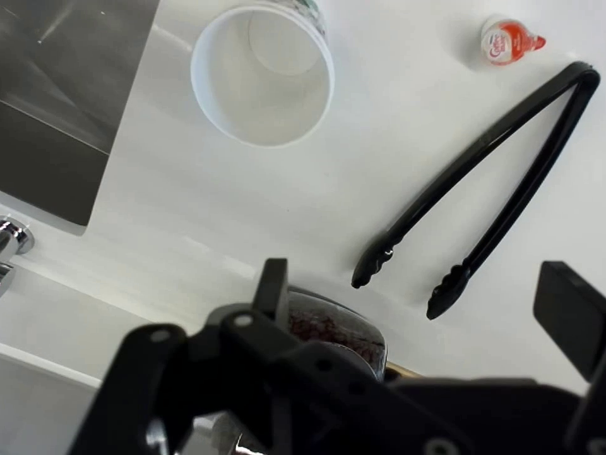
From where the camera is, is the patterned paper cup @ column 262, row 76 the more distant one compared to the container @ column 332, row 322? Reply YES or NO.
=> NO
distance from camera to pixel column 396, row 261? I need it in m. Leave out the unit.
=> 0.526
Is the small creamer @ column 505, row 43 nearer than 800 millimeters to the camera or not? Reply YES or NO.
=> YES
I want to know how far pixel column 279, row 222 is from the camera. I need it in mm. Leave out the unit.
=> 511
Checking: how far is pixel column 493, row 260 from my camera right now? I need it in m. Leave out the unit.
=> 0.507
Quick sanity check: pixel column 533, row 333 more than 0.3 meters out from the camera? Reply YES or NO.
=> YES
